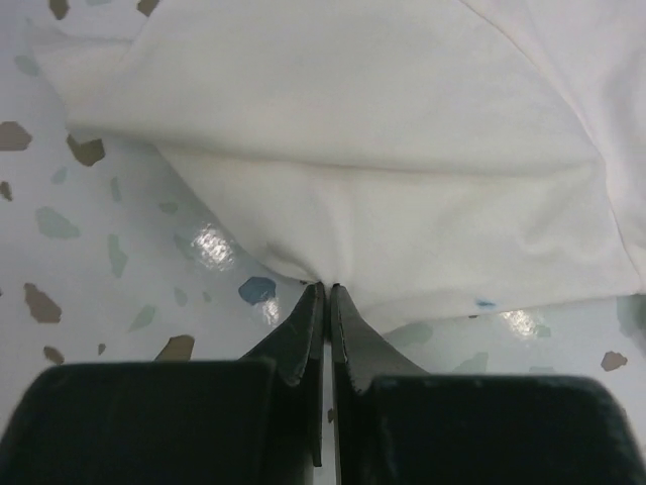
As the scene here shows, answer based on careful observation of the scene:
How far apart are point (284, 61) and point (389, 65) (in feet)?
0.136

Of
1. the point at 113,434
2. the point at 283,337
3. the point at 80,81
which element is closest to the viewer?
the point at 113,434

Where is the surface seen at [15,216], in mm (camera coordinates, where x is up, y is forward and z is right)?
(14, 168, -135)

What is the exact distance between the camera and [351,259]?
6.25 inches

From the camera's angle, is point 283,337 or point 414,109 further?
point 414,109

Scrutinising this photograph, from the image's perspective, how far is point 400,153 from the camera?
154 millimetres

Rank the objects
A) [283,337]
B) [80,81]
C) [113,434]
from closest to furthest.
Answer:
[113,434]
[283,337]
[80,81]

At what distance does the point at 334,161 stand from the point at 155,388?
0.433 ft

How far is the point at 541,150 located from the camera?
0.153 meters

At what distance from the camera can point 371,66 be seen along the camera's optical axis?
0.157m

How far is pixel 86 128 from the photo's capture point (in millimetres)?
150

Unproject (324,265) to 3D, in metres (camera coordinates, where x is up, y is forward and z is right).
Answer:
(-0.006, 0.155, -0.003)

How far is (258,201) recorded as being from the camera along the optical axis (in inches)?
6.13

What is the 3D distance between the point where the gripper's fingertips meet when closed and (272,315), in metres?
0.033

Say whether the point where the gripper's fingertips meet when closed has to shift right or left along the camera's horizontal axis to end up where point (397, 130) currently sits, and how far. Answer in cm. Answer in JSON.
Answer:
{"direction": "right", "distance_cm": 2.7}

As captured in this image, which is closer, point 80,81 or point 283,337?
point 283,337

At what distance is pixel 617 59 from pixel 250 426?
0.668ft

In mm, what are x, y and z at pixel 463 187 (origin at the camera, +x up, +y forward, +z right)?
(25, 159, 53)

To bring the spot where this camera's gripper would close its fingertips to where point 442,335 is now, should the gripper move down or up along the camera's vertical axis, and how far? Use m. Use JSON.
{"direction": "down", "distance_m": 0.019}

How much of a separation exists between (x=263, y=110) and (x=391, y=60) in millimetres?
55

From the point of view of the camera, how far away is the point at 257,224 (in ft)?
0.513

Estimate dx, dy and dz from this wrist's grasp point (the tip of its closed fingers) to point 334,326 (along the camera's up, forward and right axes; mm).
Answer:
(-3, -45, 2)

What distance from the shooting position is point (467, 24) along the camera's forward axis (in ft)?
0.518

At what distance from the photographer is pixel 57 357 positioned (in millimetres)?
170

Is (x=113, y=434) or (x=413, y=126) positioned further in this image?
(x=413, y=126)

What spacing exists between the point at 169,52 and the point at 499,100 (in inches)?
5.11

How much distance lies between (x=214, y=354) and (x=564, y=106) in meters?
0.176
